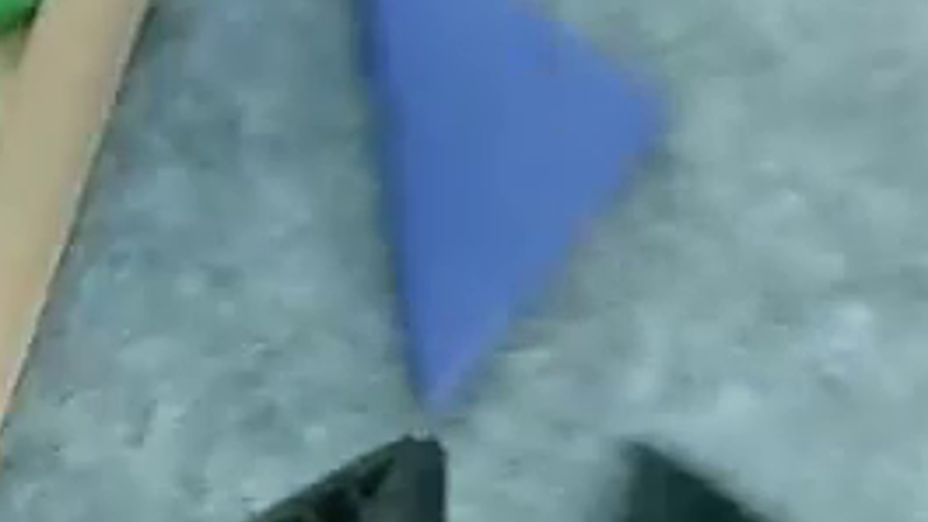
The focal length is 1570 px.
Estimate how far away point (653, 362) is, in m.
0.20
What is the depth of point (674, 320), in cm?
19.5
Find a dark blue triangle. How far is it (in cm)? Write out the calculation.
Pixel: (513, 127)
Edges: (383, 144), (661, 104)
Span in the image = √((661 - 383)² + (144 - 104)²) = 281 px
True span ≈ 3.4 cm
Depth = focal length × true span / span in the image = 1570 × 3.4 / 281 = 19.0 cm
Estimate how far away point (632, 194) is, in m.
0.20
